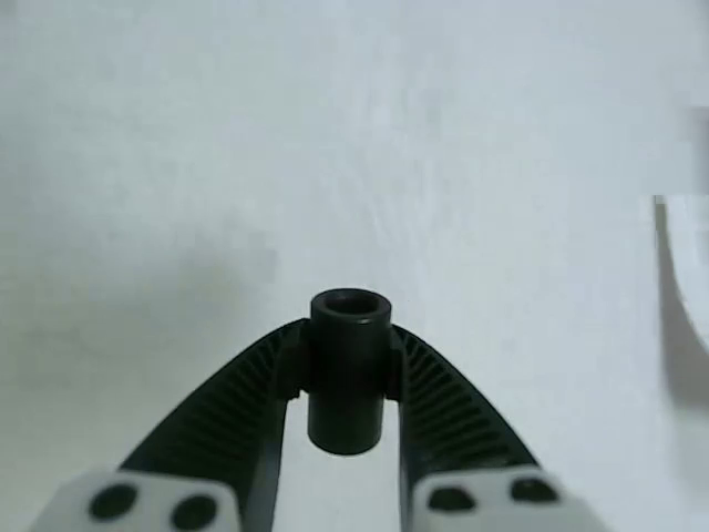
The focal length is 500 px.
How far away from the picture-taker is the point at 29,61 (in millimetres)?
190

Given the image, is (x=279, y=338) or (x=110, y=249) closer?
(x=279, y=338)

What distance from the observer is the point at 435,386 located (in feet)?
0.356

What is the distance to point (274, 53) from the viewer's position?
7.94 inches

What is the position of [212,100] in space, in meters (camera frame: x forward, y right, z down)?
(0.197, -0.059, -0.065)

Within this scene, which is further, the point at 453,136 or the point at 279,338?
the point at 453,136

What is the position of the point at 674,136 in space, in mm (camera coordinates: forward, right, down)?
(215, 134, -56)

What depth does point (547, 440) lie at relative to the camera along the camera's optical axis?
196 mm

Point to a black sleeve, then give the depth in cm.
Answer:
[349, 388], 12.4 cm

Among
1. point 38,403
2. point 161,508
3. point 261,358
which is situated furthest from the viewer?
point 38,403

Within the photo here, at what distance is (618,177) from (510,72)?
64 millimetres

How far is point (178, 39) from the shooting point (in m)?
0.198

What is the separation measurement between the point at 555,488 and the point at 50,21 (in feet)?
0.755

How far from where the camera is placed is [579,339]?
20.3 cm

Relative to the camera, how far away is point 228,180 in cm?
19.4

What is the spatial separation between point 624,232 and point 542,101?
2.55 inches

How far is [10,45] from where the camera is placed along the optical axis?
0.190m

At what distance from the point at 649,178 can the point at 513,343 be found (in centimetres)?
9.2
